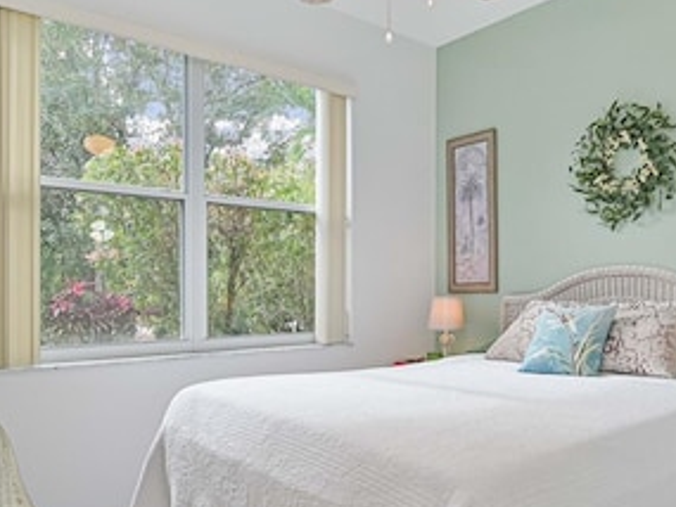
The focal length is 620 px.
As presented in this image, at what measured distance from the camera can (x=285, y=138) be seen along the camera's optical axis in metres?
3.89

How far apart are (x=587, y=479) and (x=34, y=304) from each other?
2.47 metres

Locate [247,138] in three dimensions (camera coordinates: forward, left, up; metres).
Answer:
(3.74, 0.50, 0.66)

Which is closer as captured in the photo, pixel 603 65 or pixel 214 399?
pixel 214 399

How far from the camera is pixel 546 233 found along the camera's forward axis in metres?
3.71

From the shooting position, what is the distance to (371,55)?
4196mm

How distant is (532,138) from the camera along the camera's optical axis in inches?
151

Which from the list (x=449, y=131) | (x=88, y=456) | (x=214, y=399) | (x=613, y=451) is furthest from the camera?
(x=449, y=131)

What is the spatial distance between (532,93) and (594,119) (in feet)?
1.67

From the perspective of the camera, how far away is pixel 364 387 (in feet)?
7.55

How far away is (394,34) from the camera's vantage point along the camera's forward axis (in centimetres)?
431

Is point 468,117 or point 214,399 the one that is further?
point 468,117

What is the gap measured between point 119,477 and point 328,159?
83.9 inches

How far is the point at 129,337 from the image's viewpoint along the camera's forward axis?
328 cm

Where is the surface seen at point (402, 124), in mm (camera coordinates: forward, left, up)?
(4361, -476, 892)

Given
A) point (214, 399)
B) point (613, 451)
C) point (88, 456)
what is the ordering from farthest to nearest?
1. point (88, 456)
2. point (214, 399)
3. point (613, 451)

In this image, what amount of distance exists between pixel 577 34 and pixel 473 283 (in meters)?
1.67

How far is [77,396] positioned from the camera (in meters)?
3.00

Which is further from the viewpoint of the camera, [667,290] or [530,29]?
[530,29]

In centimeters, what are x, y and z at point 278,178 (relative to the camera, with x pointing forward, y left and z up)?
(384, 33, 44)

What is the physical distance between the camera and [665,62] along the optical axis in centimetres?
314

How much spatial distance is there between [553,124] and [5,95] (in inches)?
113

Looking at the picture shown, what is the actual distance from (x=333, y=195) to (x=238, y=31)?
1070 millimetres
